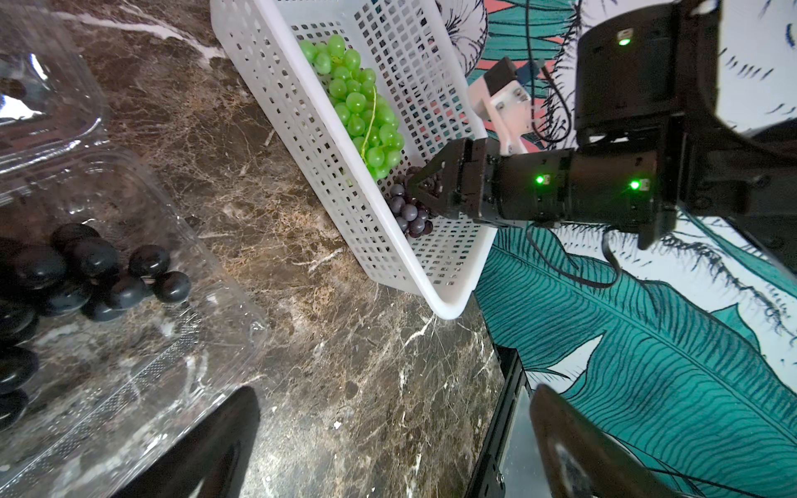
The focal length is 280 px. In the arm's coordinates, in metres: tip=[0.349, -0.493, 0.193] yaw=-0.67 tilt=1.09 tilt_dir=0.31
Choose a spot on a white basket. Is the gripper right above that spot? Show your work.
White basket: at (397, 33)
Where the gripper would land: (220, 374)
Offset right in the picture: about 0.111 m
Offset up in the picture: about 0.376 m
Picture right, in the arm's axes = (cos(yaw), sin(yaw)) = (cos(-0.67), sin(-0.67)) = (0.784, -0.621)
Picture up, in the arm's axes = (-sin(yaw), cos(yaw)) = (0.621, 0.784)
Move = offset right * picture right + offset up * picture up = 0.111 * (0.784, -0.621) + 0.376 * (0.621, 0.784) = (0.321, 0.226) m
New position = tip + move = (0.349, -0.493) + (0.321, 0.226) = (0.670, -0.267) m
Length of the move = sqrt(0.321^2 + 0.226^2) = 0.393 m
Lined up (within 0.02 m)? 0.393 >= 0.02, so no
